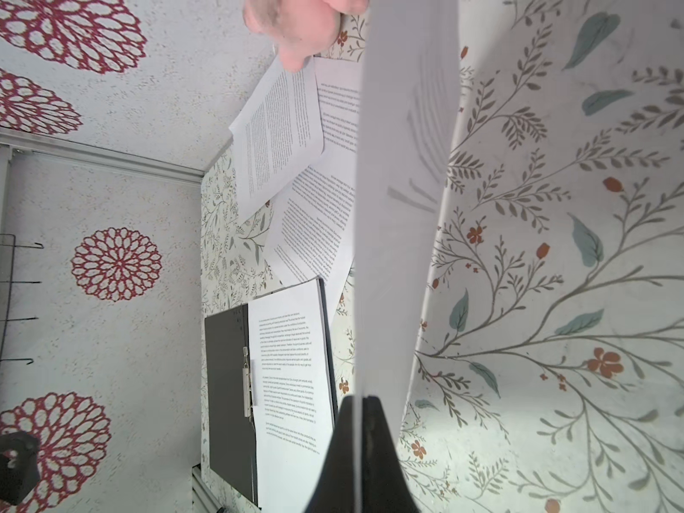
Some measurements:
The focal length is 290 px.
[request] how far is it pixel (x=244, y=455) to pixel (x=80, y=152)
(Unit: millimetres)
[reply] roughly 731 mm
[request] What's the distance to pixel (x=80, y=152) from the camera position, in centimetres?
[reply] 70.9 cm, roughly.
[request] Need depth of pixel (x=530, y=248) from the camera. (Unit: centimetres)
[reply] Maybe 18.6 cm.
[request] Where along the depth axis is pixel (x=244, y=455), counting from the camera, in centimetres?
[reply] Roughly 52.6 cm from the viewpoint.
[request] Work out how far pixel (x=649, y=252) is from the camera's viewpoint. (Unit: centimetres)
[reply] I'd estimate 14.1 cm.
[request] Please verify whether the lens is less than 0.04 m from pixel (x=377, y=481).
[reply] no
